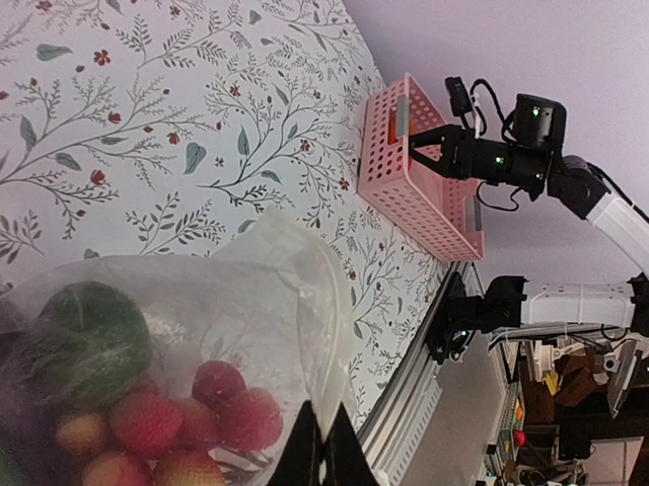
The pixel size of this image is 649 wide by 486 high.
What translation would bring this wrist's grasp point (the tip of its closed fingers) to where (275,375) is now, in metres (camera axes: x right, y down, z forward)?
(-0.035, 0.053, 0.155)

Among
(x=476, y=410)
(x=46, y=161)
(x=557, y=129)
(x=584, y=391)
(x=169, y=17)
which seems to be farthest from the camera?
(x=584, y=391)

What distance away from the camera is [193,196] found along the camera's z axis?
0.912 ft

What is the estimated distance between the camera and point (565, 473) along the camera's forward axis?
1475mm

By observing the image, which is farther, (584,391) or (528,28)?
(584,391)

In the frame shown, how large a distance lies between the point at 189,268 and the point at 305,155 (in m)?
0.196

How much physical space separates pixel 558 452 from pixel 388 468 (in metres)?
3.230

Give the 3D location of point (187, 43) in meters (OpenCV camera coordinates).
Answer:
(-0.135, -0.197, 0.292)

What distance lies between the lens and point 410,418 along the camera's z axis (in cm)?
45.8

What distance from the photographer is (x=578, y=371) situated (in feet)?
10.439

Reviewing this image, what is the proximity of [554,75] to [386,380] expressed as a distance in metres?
0.584

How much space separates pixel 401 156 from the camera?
40.3 cm

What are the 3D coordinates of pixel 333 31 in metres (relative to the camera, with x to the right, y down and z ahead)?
(0.019, -0.342, 0.503)

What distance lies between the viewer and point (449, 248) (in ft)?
1.791

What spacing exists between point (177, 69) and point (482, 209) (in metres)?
0.654

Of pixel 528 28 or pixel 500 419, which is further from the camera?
pixel 500 419

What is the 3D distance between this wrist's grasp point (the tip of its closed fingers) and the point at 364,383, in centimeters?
33.3

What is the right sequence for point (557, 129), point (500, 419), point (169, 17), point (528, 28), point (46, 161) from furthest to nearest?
point (500, 419)
point (528, 28)
point (557, 129)
point (169, 17)
point (46, 161)

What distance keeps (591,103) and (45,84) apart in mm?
759

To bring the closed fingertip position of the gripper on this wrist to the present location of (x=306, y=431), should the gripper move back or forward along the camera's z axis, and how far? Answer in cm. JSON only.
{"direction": "back", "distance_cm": 2.0}

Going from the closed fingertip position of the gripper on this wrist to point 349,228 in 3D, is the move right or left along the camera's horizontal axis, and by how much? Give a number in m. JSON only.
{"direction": "right", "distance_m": 0.034}

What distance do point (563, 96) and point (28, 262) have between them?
0.754 metres

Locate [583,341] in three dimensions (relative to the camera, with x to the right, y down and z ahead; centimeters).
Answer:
(63.5, 25.1, 64.6)

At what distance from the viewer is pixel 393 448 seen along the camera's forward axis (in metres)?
0.417

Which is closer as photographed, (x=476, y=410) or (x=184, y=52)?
(x=184, y=52)

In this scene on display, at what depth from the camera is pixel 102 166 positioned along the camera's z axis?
221 millimetres

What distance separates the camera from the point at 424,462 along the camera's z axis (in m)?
0.473
